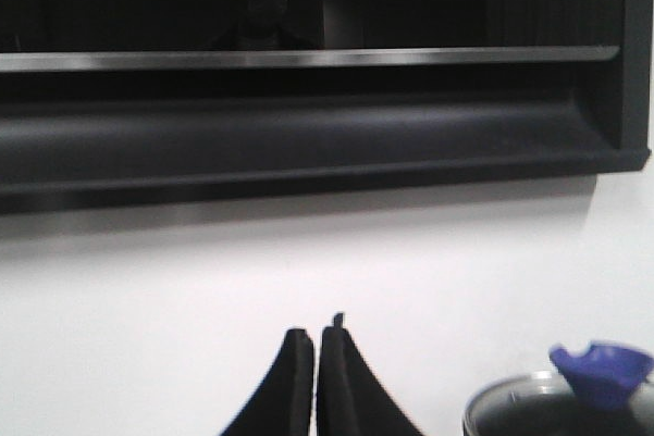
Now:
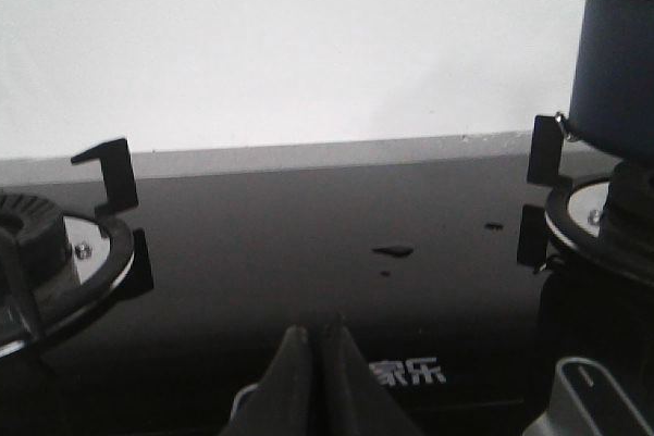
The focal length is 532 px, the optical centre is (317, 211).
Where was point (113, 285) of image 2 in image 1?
out of view
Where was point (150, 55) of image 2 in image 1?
[86, 421]
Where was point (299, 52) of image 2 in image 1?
[233, 401]
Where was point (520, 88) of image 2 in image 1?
[439, 410]
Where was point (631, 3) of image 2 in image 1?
out of view
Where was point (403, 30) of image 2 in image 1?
hidden
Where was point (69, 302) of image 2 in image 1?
out of view
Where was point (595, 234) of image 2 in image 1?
out of view
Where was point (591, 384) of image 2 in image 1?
out of view
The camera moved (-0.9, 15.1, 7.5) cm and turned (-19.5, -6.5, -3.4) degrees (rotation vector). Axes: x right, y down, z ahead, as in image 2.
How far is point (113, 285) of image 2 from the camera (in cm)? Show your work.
In image 1: out of view, so can't triangulate
Depth ≈ 29.9 cm
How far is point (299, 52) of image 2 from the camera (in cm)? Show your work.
In image 1: (233, 401)
Lens distortion: small
Corrected for the turn = (233, 401) rotated by (19.5, 6.5, 3.4) degrees = (292, 208)
Disparity in y = 208 - 52 = 156 px
Pixels from centre = 208 - 211 = -3 px
Depth = (focal length · move down - pixels from centre · move ahead) / disparity = (532 · 15.1 - (-3) · 7.5) / 156 = (8033.2 - (-22.5)) / 156 = 8055.7 / 156 = 51.6 cm
